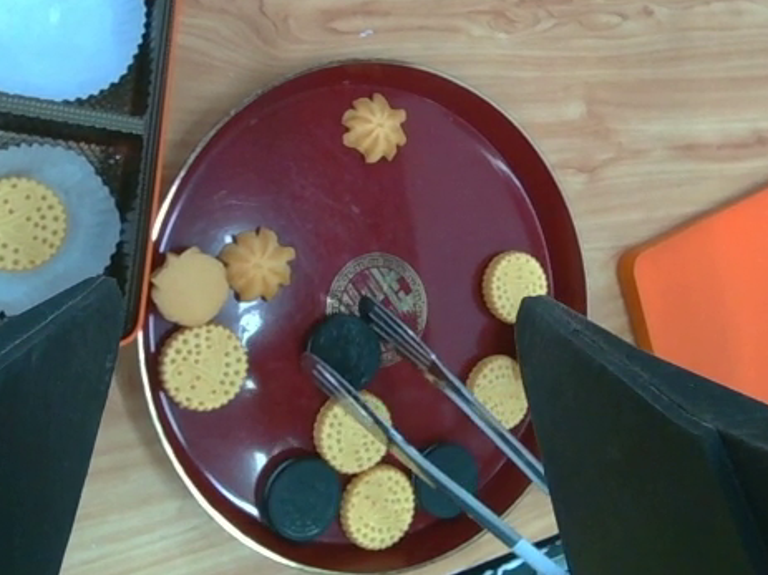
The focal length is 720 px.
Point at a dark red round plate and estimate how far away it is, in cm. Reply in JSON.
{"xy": [395, 227], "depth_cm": 45.2}
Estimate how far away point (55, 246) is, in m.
0.36
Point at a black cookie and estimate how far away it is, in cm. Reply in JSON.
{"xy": [342, 343], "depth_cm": 42.4}
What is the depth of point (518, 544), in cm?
45.3
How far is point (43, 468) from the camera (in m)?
0.11
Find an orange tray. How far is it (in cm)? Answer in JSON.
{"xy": [767, 294], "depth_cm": 60.0}
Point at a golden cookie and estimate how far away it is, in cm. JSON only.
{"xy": [14, 212], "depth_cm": 35.1}
